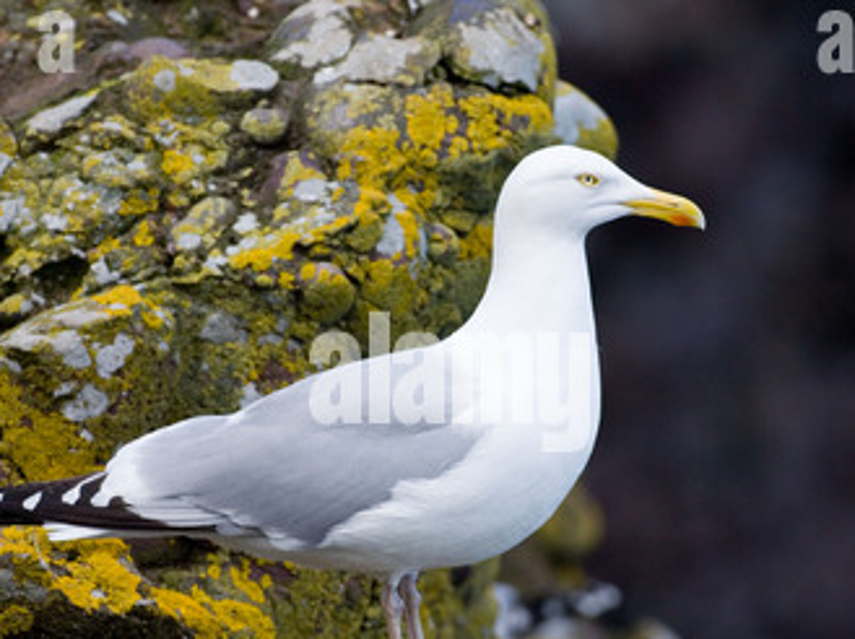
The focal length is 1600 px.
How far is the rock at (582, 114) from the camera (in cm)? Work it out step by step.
Endpoints: (557, 81), (616, 157)
Actual size ≈ 35.4 cm
Size in pixels = √((616 − 557)² + (157 − 81)²) = 96 px
Distance from the camera = focal length × actual size / size in pixels = 1600 × 35.4 / 96 = 590.0 cm
